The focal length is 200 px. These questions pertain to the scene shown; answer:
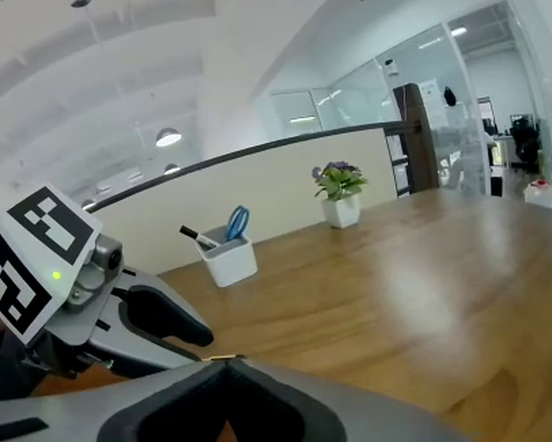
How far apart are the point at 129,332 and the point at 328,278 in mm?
253

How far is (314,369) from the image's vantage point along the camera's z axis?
0.14 metres

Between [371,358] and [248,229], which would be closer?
[371,358]

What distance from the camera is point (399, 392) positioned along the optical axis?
10.7cm

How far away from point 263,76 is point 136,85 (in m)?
2.43

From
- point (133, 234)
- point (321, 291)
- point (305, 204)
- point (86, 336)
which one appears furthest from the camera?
point (305, 204)

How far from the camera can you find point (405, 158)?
4.019 ft

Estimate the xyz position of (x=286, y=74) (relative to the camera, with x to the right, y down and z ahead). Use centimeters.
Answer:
(27.7, -264.8, 345.7)

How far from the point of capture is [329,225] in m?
0.54

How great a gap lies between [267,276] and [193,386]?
0.28 meters

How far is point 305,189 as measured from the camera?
30.82 inches

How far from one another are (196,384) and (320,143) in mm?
865

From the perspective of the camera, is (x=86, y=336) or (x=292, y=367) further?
(x=292, y=367)

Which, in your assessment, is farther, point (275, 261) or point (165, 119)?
point (165, 119)

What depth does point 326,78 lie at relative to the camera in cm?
365.7

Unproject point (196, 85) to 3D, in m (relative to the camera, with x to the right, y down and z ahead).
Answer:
(-1.429, -2.760, 3.587)

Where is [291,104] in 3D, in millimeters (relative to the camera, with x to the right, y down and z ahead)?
(343, -2150, 3680)

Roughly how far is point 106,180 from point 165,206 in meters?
4.57

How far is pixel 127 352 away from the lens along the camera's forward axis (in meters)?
0.09

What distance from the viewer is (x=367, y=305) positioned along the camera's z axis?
210 mm

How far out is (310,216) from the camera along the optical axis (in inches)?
31.27

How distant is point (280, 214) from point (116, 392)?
704mm

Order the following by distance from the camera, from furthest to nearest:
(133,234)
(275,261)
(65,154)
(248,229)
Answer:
(65,154)
(248,229)
(133,234)
(275,261)
